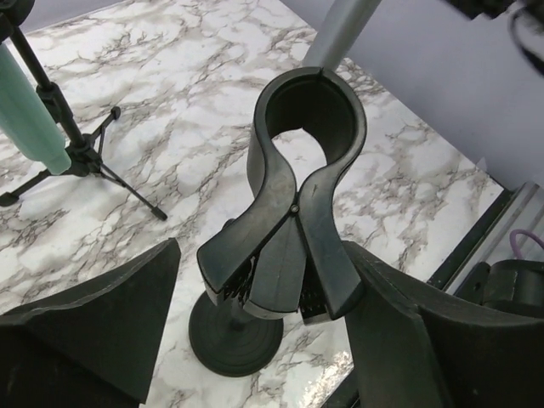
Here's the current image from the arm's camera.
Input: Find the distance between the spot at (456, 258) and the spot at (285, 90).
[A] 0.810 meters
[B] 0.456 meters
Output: B
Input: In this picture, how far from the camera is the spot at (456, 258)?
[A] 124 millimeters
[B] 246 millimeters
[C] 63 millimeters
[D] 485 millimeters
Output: D
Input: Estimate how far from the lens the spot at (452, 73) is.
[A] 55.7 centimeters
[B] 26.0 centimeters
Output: A
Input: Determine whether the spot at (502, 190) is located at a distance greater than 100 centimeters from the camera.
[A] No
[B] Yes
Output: A
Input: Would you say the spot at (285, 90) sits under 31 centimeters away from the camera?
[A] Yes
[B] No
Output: A
